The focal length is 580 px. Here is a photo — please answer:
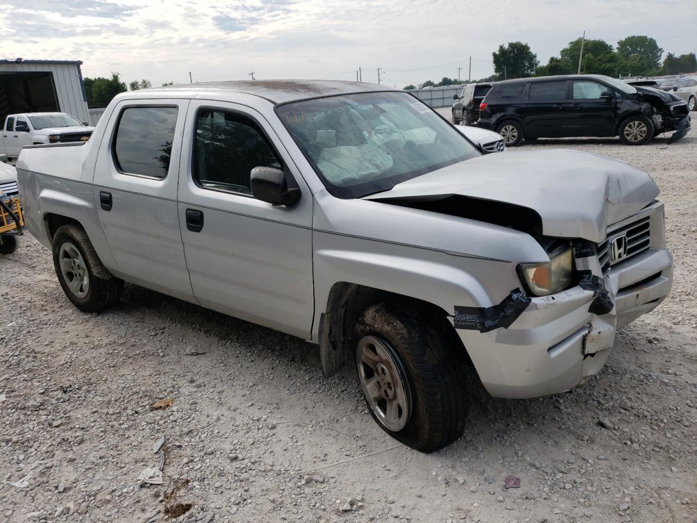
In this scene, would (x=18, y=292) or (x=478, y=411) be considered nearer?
(x=478, y=411)

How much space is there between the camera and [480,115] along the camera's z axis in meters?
15.4

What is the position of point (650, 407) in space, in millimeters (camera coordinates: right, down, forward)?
(1706, 826, 3297)

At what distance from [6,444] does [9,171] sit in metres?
6.40

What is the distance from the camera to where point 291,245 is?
10.7ft

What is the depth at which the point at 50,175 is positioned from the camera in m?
4.89

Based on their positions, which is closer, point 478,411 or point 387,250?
point 387,250

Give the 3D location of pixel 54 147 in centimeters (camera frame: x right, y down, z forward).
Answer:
(-255, -99, 506)

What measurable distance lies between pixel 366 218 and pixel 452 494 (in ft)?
4.58

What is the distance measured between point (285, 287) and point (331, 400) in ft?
2.66

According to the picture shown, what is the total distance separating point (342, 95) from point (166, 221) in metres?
1.44

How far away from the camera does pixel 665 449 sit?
116 inches

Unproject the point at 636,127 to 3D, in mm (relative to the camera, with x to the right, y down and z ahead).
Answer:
(6637, -3077, 13430)

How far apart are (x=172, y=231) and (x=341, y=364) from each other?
58.0 inches

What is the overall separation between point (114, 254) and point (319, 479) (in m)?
2.56

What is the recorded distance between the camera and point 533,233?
2.76m

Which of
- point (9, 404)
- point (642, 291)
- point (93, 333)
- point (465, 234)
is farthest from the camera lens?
point (93, 333)

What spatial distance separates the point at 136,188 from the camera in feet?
13.4

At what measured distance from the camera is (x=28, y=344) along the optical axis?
467cm

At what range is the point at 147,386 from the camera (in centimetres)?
395

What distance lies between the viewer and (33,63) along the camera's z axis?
2480 cm

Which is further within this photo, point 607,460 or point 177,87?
point 177,87

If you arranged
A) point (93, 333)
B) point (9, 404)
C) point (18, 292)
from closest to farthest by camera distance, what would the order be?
point (9, 404) < point (93, 333) < point (18, 292)
